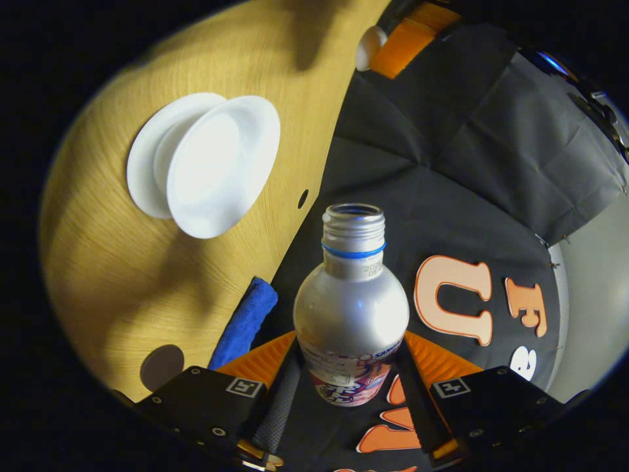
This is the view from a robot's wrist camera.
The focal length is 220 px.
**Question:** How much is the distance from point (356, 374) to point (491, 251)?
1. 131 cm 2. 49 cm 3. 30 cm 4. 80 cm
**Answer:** 4

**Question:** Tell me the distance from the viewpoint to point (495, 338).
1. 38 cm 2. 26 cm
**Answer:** 1

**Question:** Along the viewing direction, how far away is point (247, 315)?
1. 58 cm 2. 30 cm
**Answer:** 2

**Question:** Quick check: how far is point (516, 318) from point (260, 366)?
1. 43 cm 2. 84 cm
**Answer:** 2

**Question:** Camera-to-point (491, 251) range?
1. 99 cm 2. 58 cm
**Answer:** 2

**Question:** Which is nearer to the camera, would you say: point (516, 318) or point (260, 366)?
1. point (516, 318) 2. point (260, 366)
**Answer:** 2

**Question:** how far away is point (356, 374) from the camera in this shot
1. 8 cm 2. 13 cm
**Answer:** 1

